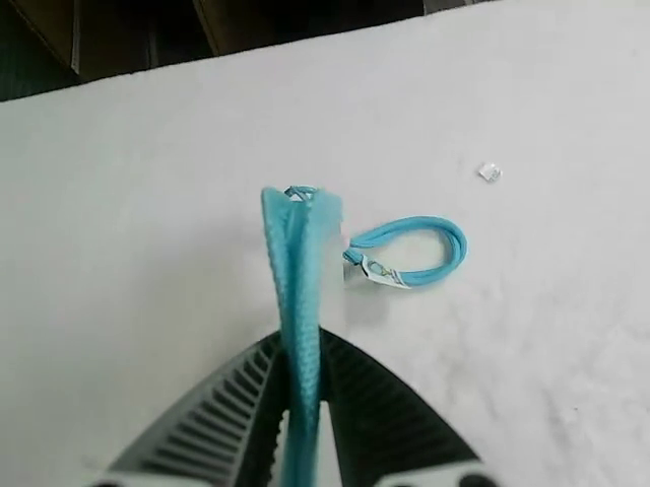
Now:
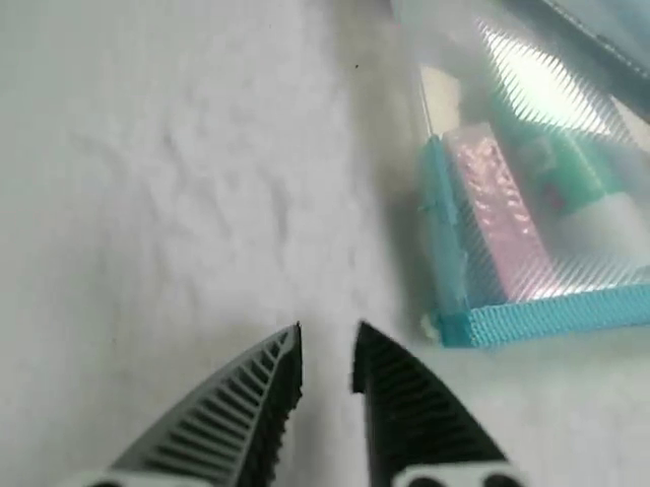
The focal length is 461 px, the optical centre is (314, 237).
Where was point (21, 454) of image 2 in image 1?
out of view
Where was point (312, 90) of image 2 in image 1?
hidden
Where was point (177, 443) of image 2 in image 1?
on the gripper
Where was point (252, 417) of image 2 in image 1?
on the gripper
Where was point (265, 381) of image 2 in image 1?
on the gripper
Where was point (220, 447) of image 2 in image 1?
on the gripper
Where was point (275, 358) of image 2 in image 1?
on the gripper
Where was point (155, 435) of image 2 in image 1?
on the gripper
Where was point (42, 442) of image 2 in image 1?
out of view
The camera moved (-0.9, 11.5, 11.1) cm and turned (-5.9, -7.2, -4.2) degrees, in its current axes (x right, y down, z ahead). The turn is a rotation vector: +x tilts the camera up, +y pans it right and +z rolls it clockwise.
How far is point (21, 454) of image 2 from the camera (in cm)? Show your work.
Match in image 1: out of view, so can't triangulate
Depth ≈ 15.0 cm
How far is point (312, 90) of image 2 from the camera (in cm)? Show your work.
Match in image 1: hidden, so can't triangulate
Depth ≈ 15.9 cm
